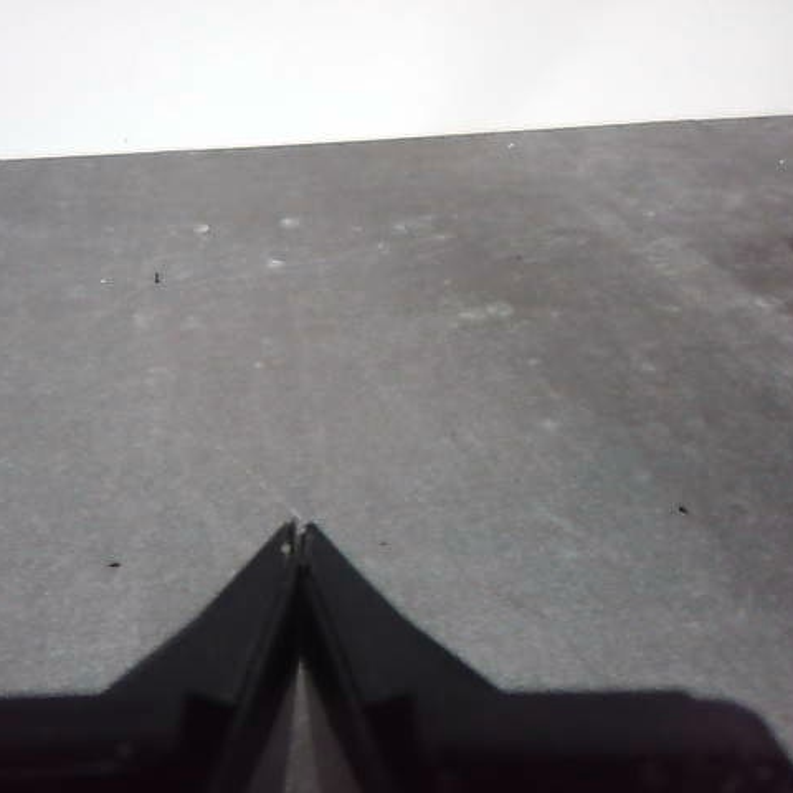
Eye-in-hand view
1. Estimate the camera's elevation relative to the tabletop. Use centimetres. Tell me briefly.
It's 20.6 centimeters up.
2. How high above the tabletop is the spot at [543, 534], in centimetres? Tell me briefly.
It's 0.0 centimeters up.
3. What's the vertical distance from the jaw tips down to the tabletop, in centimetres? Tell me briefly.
The tips are 10.8 centimeters up.
